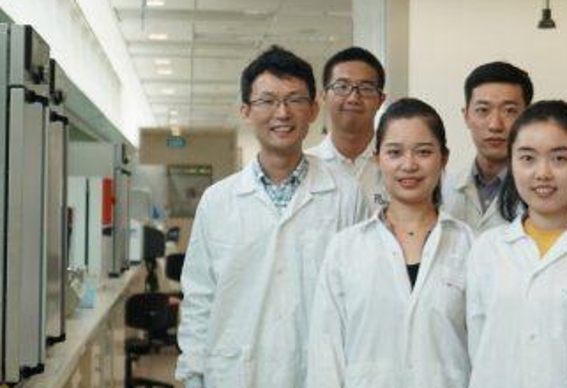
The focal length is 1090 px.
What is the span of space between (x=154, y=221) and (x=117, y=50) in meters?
2.26

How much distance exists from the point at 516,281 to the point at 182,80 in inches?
517

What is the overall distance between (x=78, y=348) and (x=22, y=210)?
38.8 inches

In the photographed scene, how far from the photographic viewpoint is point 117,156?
687 cm

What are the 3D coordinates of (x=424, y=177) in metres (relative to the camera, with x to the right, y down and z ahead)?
(0.31, -0.04, 2.41)

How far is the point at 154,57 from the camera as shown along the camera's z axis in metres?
12.7

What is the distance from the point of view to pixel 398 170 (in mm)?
2404

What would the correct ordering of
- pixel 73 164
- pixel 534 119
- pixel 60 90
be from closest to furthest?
pixel 534 119, pixel 60 90, pixel 73 164

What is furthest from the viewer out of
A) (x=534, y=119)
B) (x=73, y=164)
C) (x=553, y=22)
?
(x=73, y=164)

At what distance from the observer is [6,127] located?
2775mm

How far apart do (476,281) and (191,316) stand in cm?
83

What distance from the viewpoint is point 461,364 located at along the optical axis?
2310 millimetres

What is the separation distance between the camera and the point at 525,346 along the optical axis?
215 centimetres

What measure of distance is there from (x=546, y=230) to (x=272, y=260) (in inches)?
28.3

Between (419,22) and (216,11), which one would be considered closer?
(419,22)

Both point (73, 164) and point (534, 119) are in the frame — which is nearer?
point (534, 119)

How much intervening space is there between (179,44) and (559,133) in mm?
9734

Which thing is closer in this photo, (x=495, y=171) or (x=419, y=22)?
(x=495, y=171)

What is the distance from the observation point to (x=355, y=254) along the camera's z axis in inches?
95.3

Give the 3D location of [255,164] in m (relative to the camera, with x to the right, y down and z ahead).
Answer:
(-0.07, -0.08, 2.84)

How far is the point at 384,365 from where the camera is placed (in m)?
2.32

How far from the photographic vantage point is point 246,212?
2751mm

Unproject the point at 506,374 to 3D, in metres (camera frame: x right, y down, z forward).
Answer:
(0.44, 0.36, 2.15)
